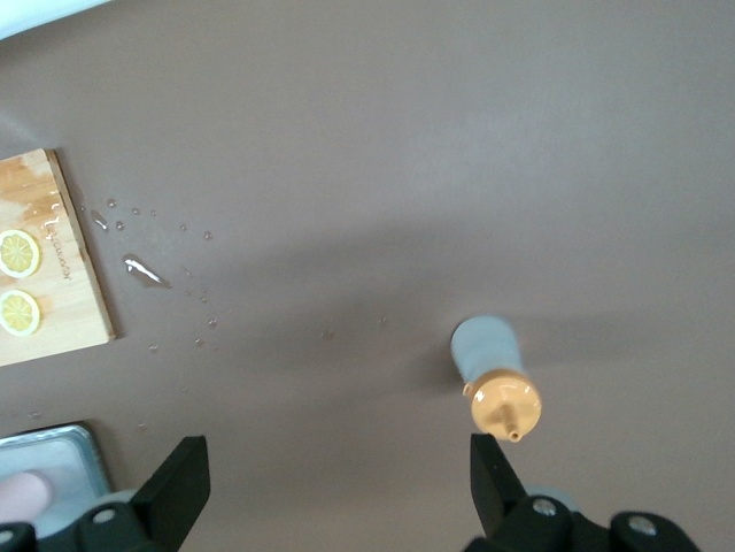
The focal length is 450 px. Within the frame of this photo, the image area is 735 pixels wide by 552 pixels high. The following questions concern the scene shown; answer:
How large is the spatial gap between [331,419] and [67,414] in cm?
36.3

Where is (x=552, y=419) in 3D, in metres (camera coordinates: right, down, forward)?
(0.209, 0.162, 0.506)

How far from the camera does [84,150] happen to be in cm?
52.2

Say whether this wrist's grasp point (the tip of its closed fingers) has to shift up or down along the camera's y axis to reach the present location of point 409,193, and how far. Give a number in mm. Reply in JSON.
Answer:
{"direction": "up", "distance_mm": 151}

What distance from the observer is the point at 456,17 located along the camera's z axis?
44.5cm

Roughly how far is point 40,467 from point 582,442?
68.2 centimetres

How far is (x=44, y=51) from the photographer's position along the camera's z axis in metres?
0.507

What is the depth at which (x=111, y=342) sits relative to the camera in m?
0.562

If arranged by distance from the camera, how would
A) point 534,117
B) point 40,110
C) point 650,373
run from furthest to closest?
point 40,110 > point 650,373 > point 534,117

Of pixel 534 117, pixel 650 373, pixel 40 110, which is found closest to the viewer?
pixel 534 117

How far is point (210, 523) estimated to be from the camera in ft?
1.945

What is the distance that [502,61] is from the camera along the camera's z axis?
0.447 m

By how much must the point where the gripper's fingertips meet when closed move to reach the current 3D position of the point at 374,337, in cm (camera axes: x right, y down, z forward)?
(1.6, 0.9, 35.2)

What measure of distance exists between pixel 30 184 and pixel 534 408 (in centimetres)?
59.4

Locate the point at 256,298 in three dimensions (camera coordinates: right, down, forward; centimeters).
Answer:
(-13.5, 2.4, 52.7)

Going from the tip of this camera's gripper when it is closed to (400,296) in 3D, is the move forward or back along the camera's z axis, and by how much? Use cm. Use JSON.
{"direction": "forward", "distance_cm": 34.0}

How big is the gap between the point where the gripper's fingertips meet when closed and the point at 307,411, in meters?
0.400

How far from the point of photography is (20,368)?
0.587 m

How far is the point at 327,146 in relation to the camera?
48.5 cm

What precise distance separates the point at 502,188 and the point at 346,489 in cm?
40.8

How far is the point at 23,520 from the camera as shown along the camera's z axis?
56.3cm

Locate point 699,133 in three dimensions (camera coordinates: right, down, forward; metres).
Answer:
(0.326, -0.142, 0.435)

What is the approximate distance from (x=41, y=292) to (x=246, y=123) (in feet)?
1.089

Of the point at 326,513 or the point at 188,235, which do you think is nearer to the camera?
the point at 188,235

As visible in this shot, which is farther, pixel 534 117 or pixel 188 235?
pixel 188 235

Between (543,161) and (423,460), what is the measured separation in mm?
369

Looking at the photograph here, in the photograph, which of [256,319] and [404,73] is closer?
[404,73]
